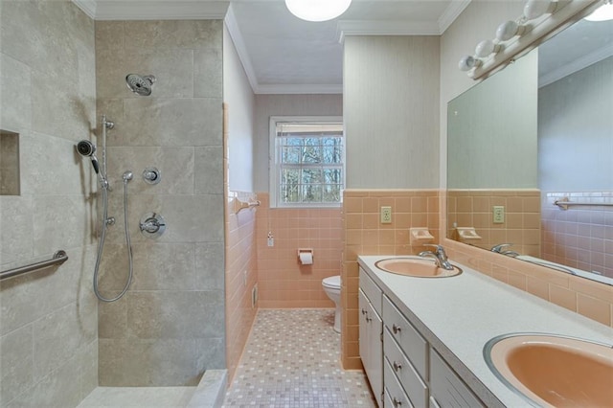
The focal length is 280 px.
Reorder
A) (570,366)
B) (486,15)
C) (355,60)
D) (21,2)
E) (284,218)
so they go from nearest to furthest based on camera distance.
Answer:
1. (570,366)
2. (21,2)
3. (486,15)
4. (355,60)
5. (284,218)

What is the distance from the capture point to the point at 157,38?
1691 mm

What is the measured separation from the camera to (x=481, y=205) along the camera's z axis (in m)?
1.56

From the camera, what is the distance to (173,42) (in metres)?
1.69

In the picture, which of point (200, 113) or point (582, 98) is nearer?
point (582, 98)

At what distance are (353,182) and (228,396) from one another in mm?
1590

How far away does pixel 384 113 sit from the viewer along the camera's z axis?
1.96 m

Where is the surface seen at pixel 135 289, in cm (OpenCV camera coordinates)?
(-106, 53, 172)

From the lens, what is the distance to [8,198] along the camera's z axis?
1198mm

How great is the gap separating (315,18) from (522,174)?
1325 mm

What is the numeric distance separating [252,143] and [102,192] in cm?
150

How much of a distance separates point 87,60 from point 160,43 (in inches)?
16.7

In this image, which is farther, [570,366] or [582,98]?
[582,98]

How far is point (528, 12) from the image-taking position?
107 centimetres

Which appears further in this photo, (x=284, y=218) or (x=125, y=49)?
(x=284, y=218)

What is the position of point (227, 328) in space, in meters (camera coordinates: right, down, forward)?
(-0.50, 0.78, 1.75)

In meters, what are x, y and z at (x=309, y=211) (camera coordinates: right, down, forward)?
(0.04, 0.08, 3.05)

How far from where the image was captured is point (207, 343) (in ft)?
5.70

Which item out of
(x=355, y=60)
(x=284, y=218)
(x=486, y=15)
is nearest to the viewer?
(x=486, y=15)

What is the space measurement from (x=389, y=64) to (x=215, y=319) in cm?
206

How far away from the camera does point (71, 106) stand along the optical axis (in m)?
1.53

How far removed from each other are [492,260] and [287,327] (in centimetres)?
187

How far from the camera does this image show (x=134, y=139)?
171cm
